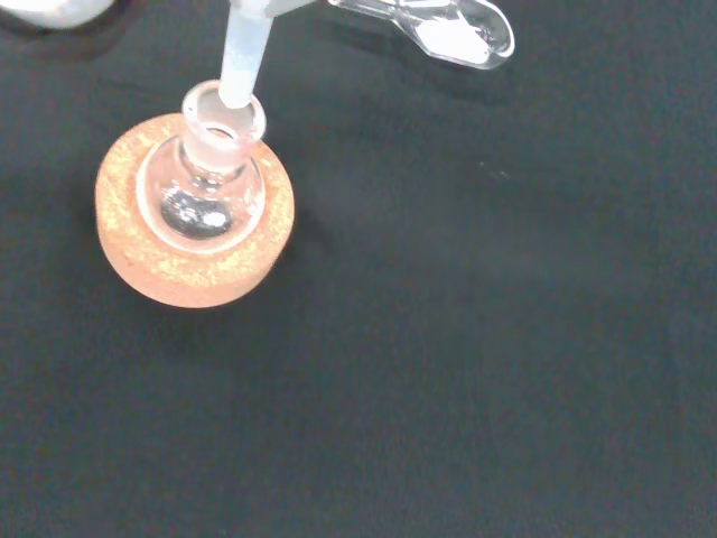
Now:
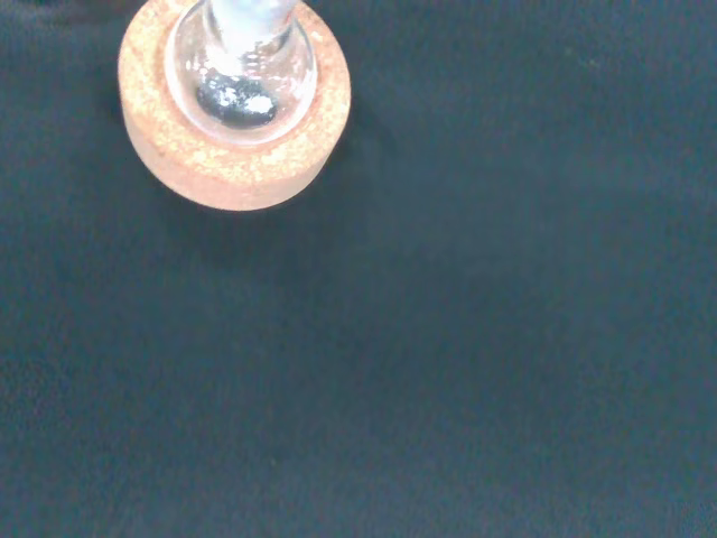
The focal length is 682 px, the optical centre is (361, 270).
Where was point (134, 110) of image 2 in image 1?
[108, 228]
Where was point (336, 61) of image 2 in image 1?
[282, 182]
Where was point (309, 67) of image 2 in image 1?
[259, 189]
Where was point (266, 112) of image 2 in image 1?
[220, 226]
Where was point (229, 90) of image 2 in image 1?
[189, 209]
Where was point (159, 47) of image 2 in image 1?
[131, 174]
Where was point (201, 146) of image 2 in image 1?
[165, 256]
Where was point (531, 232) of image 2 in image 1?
[454, 320]
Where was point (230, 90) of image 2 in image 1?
[190, 209]
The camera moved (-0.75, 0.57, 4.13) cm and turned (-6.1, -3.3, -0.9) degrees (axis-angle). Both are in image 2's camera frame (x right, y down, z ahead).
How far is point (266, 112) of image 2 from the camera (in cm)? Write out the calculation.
In image 1: (220, 226)
Lens distortion: small
With the camera's turn undone = (220, 226) rotated by (6.1, 3.3, 0.9) degrees = (260, 151)
Disparity in y = 151 - 112 = 39 px
Pixels from centre = 151 - 270 = -119 px
Depth = (focal length * move down - pixels from centre * move ahead) / disparity = (682 * 0.57 - (-119) * 4.13) / 39 = (388.74 - (-491.47)) / 39 = 880.21 / 39 = 22.6 cm
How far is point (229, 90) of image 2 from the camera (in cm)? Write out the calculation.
In image 1: (189, 209)
Lens distortion: small
With the camera's turn undone = (189, 209) rotated by (6.1, 3.3, 0.9) degrees = (229, 134)
Disparity in y = 134 - 90 = 44 px
Pixels from centre = 134 - 270 = -136 px
Depth = (focal length * move down - pixels from centre * move ahead) / disparity = (682 * 0.57 - (-136) * 4.13) / 44 = (388.74 - (-561.68)) / 44 = 950.42 / 44 = 21.6 cm
